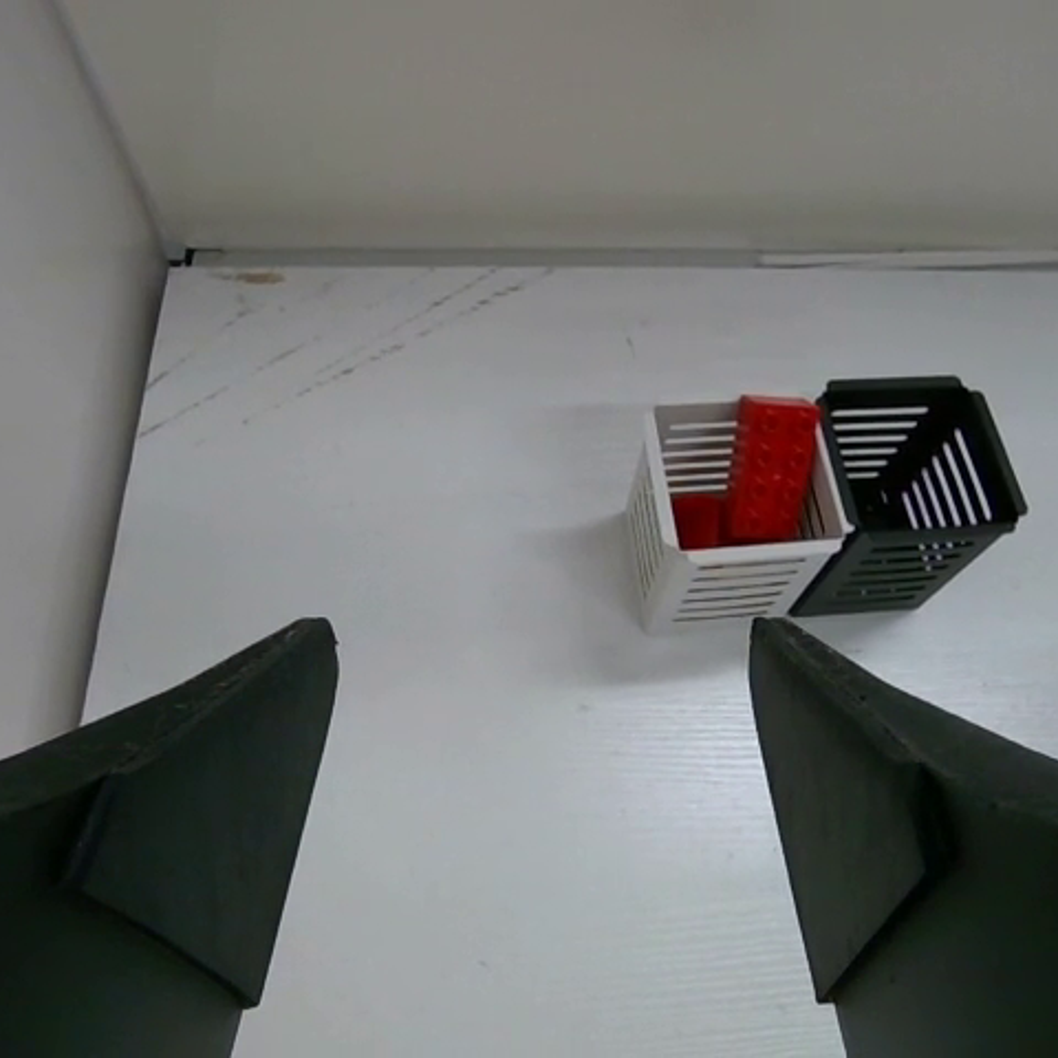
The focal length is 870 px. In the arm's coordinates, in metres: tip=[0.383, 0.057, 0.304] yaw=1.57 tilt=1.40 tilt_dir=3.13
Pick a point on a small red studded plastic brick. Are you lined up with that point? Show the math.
Small red studded plastic brick: pixel (772, 461)
Spot straight below the gripper: (519, 878)
Error right in the image ≈ 0.111 m
Error up in the image ≈ 0.165 m
Image right, in the arm's axes = (cos(yaw), sin(yaw)) = (cos(1.57), sin(1.57)) = (0.001, 1.000)
Image up, in the arm's axes = (-sin(yaw), cos(yaw)) = (-1.000, 0.001)
Move = error right * image right + error up * image up = 0.111 * (0.001, 1.000) + 0.165 * (-1.000, 0.001) = (-0.165, 0.111) m
Goal = tip + move = (0.383, 0.057) + (-0.165, 0.111) = (0.218, 0.168) m
Length of the move = sqrt((-0.165)^2 + 0.111^2) = 0.199 m
Lined up (within 0.02 m)? 0.199 >= 0.02, so no
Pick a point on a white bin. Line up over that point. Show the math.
White bin: pixel (719, 585)
Spot straight below the gripper: (519, 878)
Error right in the image ≈ 0.091 m
Error up in the image ≈ 0.120 m
Image right, in the arm's axes = (cos(yaw), sin(yaw)) = (cos(1.57), sin(1.57)) = (0.001, 1.000)
Image up, in the arm's axes = (-sin(yaw), cos(yaw)) = (-1.000, 0.001)
Move = error right * image right + error up * image up = 0.091 * (0.001, 1.000) + 0.120 * (-1.000, 0.001) = (-0.120, 0.091) m
Goal = tip + move = (0.383, 0.057) + (-0.120, 0.091) = (0.263, 0.148) m
Length of the move = sqrt((-0.120)^2 + 0.091^2) = 0.151 m
Lined up to begin with (within 0.02 m)? 0.151 >= 0.02, so no
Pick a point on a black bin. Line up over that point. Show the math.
Black bin: pixel (929, 490)
Spot straight below the gripper: (519, 878)
Error right in the image ≈ 0.213 m
Error up in the image ≈ 0.186 m
Image right, in the arm's axes = (cos(yaw), sin(yaw)) = (cos(1.57), sin(1.57)) = (0.001, 1.000)
Image up, in the arm's axes = (-sin(yaw), cos(yaw)) = (-1.000, 0.001)
Move = error right * image right + error up * image up = 0.213 * (0.001, 1.000) + 0.186 * (-1.000, 0.001) = (-0.186, 0.213) m
Goal = tip + move = (0.383, 0.057) + (-0.186, 0.213) = (0.197, 0.270) m
Length of the move = sqrt((-0.186)^2 + 0.213^2) = 0.283 m
Lined up to begin with (within 0.02 m)? 0.283 >= 0.02, so no
